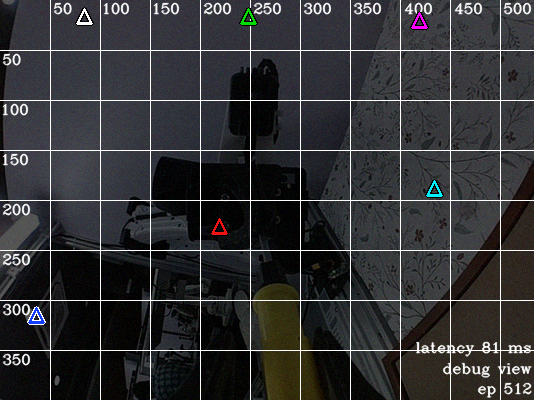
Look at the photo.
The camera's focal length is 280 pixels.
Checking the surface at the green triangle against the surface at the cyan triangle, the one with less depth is the surface at the cyan triangle.
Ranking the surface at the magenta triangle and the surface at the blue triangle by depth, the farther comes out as the surface at the blue triangle.
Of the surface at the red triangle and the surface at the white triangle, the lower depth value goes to the surface at the red triangle.
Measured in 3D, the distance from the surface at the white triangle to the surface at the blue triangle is 3921 mm.
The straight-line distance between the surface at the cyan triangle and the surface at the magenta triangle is 329 mm.
